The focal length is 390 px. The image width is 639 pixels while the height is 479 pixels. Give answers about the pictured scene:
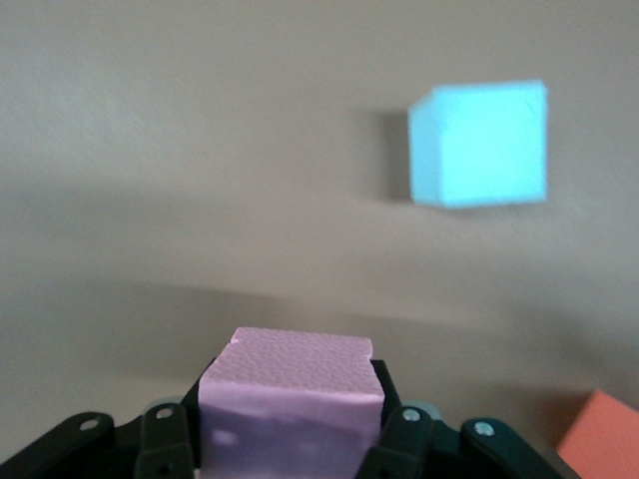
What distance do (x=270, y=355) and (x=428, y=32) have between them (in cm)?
23.1

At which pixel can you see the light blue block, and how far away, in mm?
(478, 143), 209 mm

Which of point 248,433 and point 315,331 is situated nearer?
point 248,433

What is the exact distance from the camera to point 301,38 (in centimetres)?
25.1

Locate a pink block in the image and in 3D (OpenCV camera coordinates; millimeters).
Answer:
[290,399], at (-10, 47, 116)

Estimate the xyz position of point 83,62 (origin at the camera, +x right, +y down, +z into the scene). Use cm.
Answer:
(-15.5, -11.7, 24.8)

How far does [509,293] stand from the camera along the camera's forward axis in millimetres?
278

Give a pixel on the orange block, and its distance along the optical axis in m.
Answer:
(603, 439), 0.264 m

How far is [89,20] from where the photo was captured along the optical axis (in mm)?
245

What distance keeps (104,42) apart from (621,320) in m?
0.409

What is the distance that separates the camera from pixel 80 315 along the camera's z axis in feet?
0.878

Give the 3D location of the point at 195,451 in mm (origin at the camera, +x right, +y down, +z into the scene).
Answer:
(-40, 65, 120)

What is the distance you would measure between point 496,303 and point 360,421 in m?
0.198

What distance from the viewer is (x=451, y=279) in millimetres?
275

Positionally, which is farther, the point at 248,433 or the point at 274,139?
the point at 274,139

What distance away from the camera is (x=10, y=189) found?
0.255m

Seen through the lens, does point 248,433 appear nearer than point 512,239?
Yes

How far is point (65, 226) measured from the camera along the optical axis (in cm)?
26.0

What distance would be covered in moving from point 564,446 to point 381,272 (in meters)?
0.193

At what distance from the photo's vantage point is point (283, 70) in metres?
0.253
